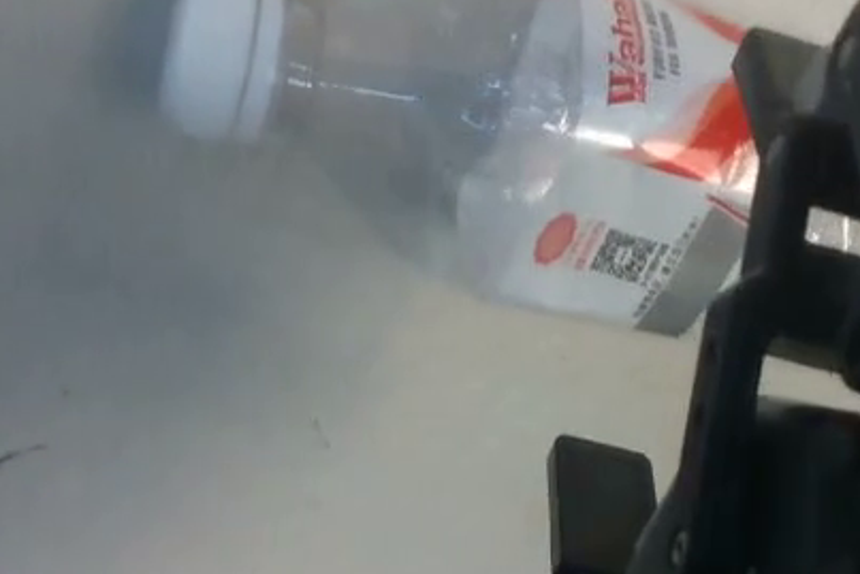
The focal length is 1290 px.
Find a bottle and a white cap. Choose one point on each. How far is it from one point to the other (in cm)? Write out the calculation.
Bottle: at (532, 120), depth ≈ 24.9 cm
White cap: at (223, 50), depth ≈ 24.1 cm
Gap across the image ≈ 5.8 cm
Depth gap = 24.9 - 24.1 = 0.8 cm
Distance = sqrt(gap across the image^2 + depth gap^2) = sqrt(5.8^2 + 0.8^2) = 5.9 cm
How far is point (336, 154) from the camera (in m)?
0.258
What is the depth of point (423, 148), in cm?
25.3
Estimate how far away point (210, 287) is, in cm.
31.8
